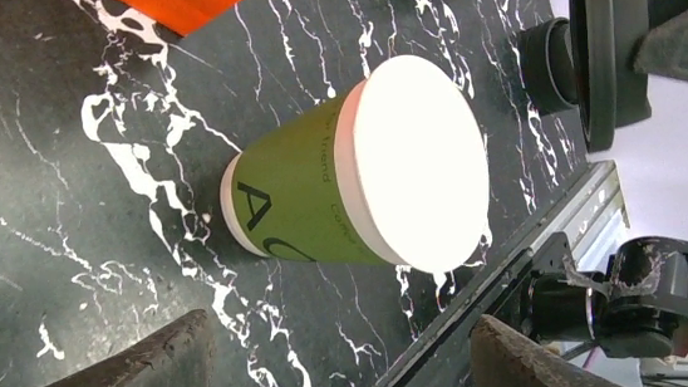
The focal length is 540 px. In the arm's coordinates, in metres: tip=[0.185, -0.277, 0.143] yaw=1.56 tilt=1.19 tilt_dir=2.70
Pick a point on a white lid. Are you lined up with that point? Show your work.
White lid: pixel (416, 132)
Where the gripper would land if lowered straight down: (128, 326)
Offset right in the image ≈ 0.058 m
Offset up in the image ≈ 0.076 m
Image right, in the arm's axes = (cos(yaw), sin(yaw)) = (cos(1.56), sin(1.56)) = (0.011, 1.000)
Image up, in the arm's axes = (-sin(yaw), cos(yaw)) = (-1.000, 0.011)
Move = offset right · image right + offset up · image up = 0.058 · (0.011, 1.000) + 0.076 · (-1.000, 0.011) = (-0.075, 0.059) m
Target = tip + move = (0.185, -0.277) + (-0.075, 0.059) = (0.110, -0.218) m
Length of the move = √((-0.075)² + 0.059²) = 0.095 m
Lined up (within 0.02 m)? 0.095 ≥ 0.02, so no
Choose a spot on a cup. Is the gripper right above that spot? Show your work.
Cup: pixel (357, 189)
Where the gripper would land if lowered straight down: (128, 326)
Offset right in the image ≈ 0.030 m
Offset up in the image ≈ 0.048 m
Image right, in the arm's axes = (cos(yaw), sin(yaw)) = (cos(1.56), sin(1.56)) = (0.011, 1.000)
Image up, in the arm's axes = (-sin(yaw), cos(yaw)) = (-1.000, 0.011)
Move = offset right · image right + offset up · image up = 0.030 · (0.011, 1.000) + 0.048 · (-1.000, 0.011) = (-0.048, 0.031) m
Target = tip + move = (0.185, -0.277) + (-0.048, 0.031) = (0.137, -0.246) m
Length of the move = √((-0.048)² + 0.031²) = 0.057 m
Lined up (within 0.02 m)? 0.057 ≥ 0.02, so no
